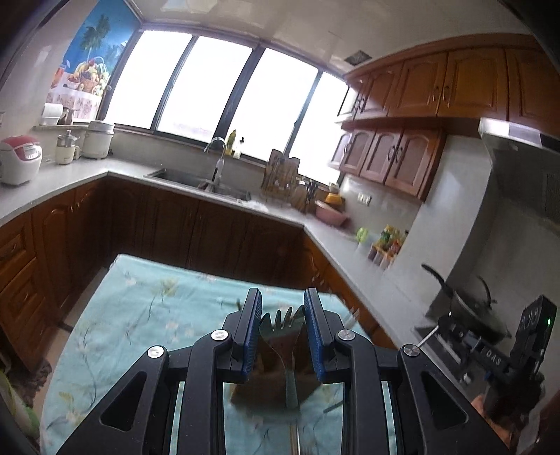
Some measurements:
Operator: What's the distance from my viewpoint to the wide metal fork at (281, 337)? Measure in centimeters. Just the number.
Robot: 11.3
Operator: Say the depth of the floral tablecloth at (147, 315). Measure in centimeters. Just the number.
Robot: 41.8
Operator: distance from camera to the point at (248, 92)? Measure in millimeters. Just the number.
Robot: 1532
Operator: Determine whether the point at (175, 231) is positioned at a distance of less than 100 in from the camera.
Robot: yes
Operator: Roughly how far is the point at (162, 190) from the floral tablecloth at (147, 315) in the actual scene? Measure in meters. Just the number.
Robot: 0.967
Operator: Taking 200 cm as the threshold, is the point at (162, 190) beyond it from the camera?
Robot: no
